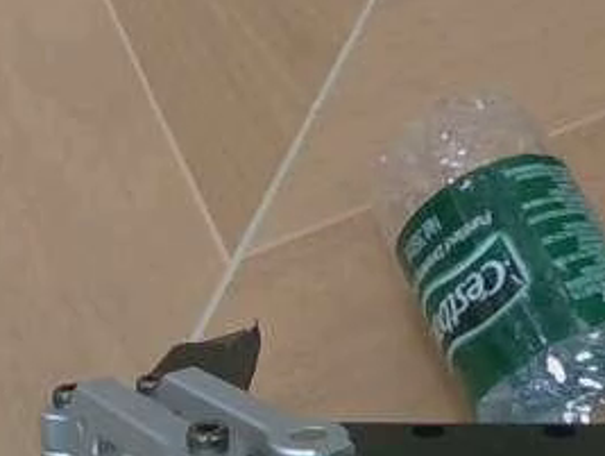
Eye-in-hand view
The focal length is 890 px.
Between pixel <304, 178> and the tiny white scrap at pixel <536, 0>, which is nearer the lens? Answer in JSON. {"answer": null}
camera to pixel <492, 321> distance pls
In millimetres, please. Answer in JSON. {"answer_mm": 217}
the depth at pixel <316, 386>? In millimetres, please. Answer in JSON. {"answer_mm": 272}
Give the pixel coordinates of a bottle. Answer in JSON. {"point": [520, 275]}
